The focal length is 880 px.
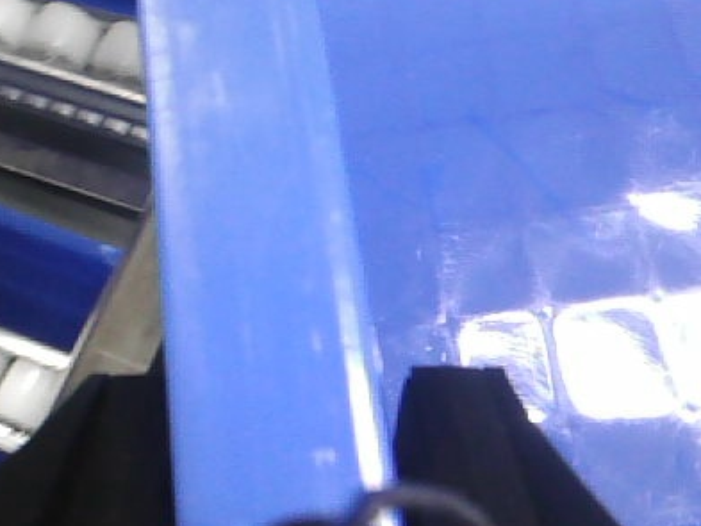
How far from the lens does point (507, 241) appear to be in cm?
27.5

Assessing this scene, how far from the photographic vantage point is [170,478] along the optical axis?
0.097 m

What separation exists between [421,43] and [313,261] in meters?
0.187

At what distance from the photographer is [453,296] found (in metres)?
0.268

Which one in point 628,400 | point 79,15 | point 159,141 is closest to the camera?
point 159,141

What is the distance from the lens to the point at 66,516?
0.086 m

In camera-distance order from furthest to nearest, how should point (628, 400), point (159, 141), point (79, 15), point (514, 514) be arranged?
point (79, 15), point (628, 400), point (159, 141), point (514, 514)

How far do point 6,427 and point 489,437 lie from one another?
29.9 cm

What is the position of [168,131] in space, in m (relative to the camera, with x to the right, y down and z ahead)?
(-0.022, -0.016, 0.105)

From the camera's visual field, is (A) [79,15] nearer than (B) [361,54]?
No

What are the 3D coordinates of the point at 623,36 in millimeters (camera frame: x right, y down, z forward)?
(89, -74, 292)

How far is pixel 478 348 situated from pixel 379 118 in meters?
0.079

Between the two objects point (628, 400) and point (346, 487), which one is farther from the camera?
point (628, 400)

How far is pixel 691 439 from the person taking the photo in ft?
0.867

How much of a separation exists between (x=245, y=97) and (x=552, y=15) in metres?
0.229

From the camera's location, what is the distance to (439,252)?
0.272m

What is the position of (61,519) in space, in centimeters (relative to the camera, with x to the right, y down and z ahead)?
(-2.8, 2.4, 8.6)

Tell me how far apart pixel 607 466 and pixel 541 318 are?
4.4 centimetres

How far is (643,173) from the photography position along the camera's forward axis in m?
0.283

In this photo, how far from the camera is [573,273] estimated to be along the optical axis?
10.75 inches

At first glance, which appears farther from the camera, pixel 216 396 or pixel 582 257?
pixel 582 257

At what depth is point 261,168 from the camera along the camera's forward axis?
111 millimetres

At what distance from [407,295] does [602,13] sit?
0.379 feet
